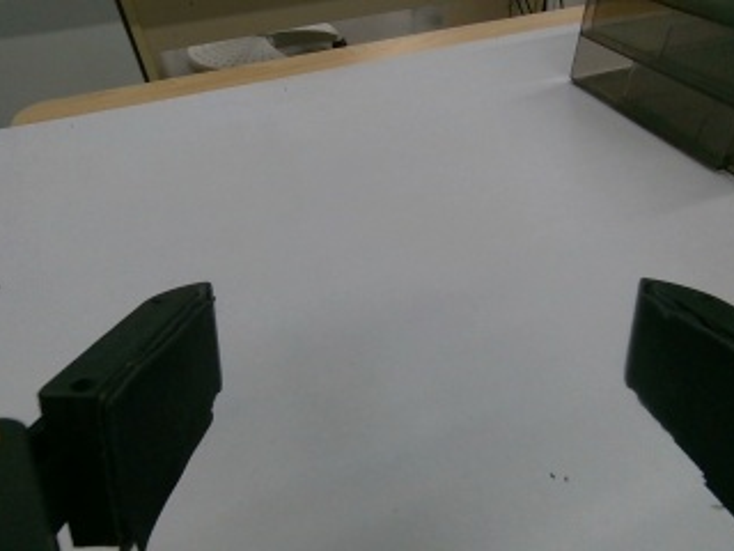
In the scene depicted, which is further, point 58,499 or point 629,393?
point 629,393

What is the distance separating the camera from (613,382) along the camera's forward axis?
17.9 cm

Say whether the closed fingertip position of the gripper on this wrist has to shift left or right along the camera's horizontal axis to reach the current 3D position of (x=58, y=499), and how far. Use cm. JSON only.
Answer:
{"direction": "left", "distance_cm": 5.0}

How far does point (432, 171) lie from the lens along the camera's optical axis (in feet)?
0.928

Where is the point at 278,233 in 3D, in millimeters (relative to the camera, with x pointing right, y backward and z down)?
(-44, -250, -21)

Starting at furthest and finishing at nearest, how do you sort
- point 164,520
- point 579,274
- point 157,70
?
point 157,70 > point 579,274 > point 164,520

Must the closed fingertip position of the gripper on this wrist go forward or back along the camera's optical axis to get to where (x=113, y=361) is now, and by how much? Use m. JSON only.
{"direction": "back", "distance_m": 0.046}

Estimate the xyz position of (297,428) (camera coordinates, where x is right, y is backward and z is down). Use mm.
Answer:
(-24, -173, 53)

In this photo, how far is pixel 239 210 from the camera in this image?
265mm

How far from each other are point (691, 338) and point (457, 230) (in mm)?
168

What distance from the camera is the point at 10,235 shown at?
0.261 m

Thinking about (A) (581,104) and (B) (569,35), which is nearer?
(A) (581,104)

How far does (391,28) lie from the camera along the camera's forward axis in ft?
5.795

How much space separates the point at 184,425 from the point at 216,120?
0.301 meters

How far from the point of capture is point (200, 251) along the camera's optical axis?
0.799 feet

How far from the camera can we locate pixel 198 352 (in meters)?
0.084

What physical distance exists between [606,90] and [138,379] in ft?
1.126

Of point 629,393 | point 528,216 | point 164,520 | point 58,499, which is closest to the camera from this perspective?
point 58,499

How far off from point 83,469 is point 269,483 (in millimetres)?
106

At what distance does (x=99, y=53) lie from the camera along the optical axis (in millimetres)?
1216

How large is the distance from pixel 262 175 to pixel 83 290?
112mm

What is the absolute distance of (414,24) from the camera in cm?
170.0

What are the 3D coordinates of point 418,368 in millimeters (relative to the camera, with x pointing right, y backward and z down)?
(19, -188, 35)

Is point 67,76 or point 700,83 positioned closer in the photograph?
point 700,83

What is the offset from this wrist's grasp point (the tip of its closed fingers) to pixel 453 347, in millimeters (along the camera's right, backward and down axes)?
(23, -80, 21)

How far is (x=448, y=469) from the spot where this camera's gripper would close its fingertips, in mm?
73

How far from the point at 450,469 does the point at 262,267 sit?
0.124 metres
